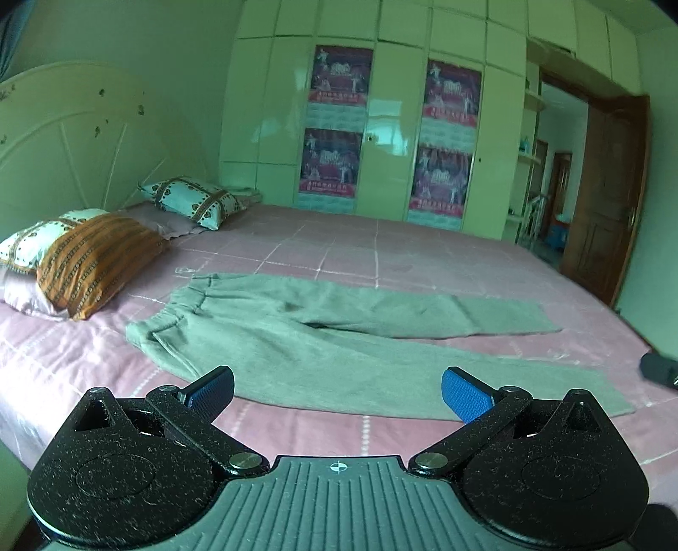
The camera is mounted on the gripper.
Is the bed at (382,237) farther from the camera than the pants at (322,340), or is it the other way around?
The bed, by depth.
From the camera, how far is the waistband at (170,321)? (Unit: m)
Around 0.492 m.
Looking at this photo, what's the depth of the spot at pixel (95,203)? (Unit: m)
Estimated at 0.926 m.
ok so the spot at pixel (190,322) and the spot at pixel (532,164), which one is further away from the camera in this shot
The more distant is the spot at pixel (532,164).
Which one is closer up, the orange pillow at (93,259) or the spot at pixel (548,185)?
The orange pillow at (93,259) is in front.
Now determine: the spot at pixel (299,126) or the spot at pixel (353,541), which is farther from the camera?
That would be the spot at pixel (299,126).
